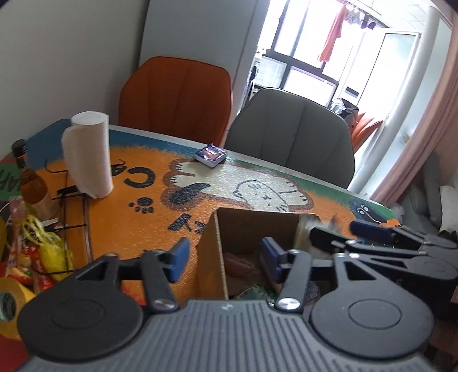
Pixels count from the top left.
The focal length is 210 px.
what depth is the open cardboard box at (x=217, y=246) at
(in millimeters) approx. 211 mm
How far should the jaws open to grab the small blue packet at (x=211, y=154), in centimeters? approx. 6.1 cm
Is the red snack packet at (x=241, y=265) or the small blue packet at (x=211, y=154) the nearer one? the red snack packet
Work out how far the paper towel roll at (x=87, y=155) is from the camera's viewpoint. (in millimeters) approx. 265 mm
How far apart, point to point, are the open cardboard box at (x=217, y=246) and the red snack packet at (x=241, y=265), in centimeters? approx. 8.9 cm
